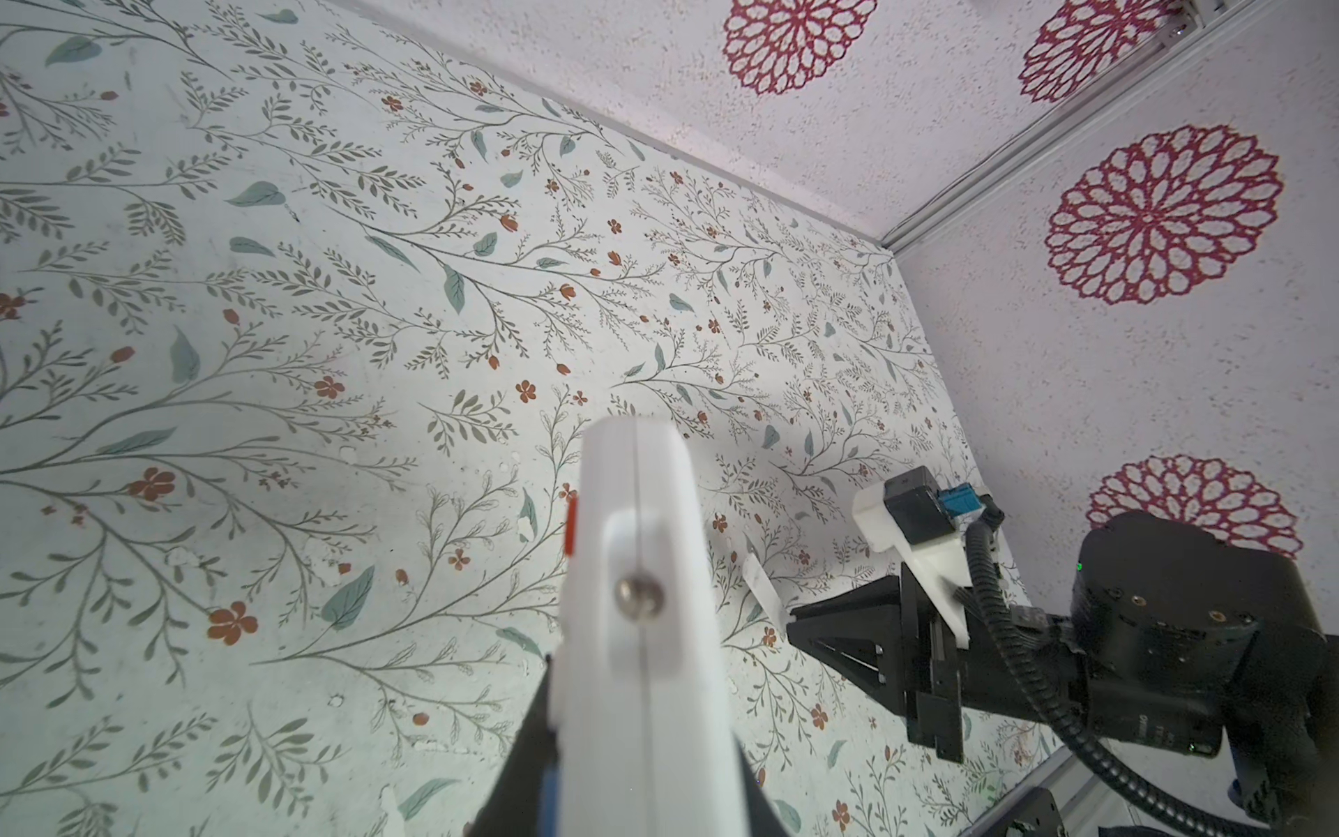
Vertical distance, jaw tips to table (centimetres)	22.0
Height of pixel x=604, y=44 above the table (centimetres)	4.3
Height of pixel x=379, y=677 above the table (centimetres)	0.0
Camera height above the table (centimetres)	31.3
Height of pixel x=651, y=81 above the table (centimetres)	3.4
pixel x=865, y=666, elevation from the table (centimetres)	8.7
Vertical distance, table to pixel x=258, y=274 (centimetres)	0.0
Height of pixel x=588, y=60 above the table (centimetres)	2.3
